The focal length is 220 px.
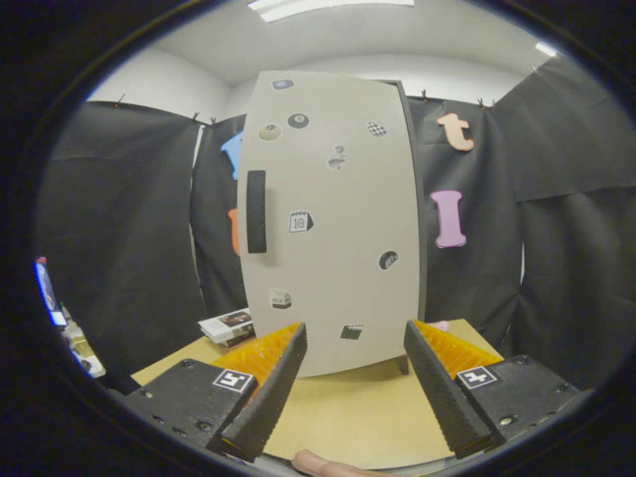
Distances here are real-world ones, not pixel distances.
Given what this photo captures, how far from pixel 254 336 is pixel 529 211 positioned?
1369 mm

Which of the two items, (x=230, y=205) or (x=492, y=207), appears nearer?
(x=492, y=207)

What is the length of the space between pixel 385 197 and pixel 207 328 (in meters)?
0.735

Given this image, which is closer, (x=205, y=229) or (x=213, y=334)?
(x=213, y=334)

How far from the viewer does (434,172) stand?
0.860m

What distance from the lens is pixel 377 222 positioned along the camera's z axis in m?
0.404

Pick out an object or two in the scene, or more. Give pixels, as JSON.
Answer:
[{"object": "shut shoe cabinet door", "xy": [330, 218]}, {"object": "counter", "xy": [347, 410]}]

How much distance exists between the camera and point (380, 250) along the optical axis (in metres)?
0.407

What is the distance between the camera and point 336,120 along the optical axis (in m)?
0.383

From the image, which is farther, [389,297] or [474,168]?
[474,168]

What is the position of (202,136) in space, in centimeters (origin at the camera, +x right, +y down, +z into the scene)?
(-78.3, -76.4, 112.4)

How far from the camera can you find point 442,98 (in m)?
0.829

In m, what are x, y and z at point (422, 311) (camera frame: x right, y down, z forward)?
(0.234, 0.192, 0.428)

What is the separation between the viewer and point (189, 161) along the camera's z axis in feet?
3.456

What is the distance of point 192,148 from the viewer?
106.0 cm

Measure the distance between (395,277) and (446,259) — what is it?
24.48 inches

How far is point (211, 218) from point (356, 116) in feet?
3.183

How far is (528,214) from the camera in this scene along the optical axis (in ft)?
2.202
